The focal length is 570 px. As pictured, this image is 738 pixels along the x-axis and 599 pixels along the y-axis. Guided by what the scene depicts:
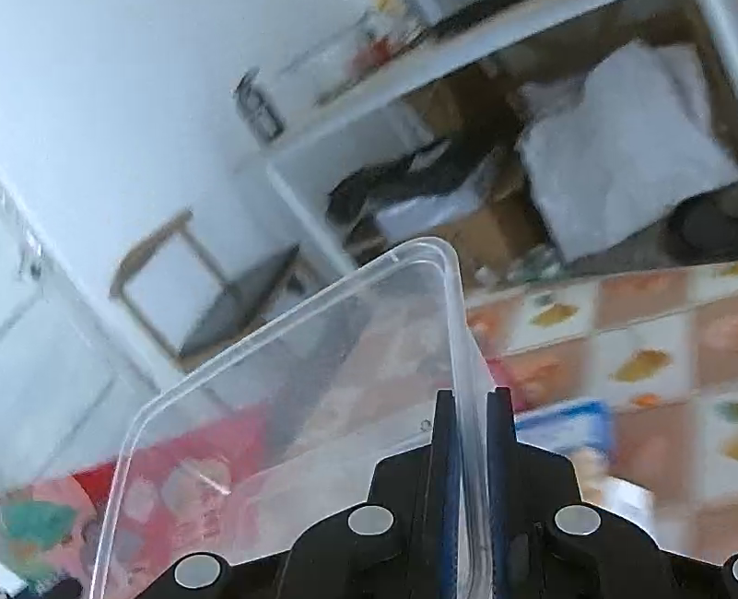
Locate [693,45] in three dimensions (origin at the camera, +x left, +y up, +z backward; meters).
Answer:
(-0.802, 0.654, -1.170)

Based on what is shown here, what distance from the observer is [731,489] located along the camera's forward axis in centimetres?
28.8

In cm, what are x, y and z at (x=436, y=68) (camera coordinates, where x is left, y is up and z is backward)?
(-11.4, 42.7, -98.9)

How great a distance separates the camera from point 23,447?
62.95 inches

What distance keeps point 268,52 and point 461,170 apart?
1.25m

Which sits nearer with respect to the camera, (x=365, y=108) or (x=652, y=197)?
(x=365, y=108)

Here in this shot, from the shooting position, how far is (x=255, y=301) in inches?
61.05

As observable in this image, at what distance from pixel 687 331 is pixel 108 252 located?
1.72 metres

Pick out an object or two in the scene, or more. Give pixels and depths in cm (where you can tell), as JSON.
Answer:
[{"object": "wrapper", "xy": [144, 514]}, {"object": "cluttered white table", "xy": [558, 17], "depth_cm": 78.9}, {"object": "clear plastic container", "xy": [300, 367]}]

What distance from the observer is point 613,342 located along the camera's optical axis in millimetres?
468

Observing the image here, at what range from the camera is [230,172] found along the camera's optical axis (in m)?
2.01

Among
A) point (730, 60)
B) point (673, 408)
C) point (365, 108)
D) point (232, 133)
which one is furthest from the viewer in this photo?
point (232, 133)

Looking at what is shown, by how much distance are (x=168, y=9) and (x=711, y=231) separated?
2.00m

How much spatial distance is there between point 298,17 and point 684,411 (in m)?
2.39

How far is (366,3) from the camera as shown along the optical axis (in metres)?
2.41

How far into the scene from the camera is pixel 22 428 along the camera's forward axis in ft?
5.27

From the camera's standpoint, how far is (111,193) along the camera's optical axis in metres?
1.73

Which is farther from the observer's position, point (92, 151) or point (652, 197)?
point (92, 151)
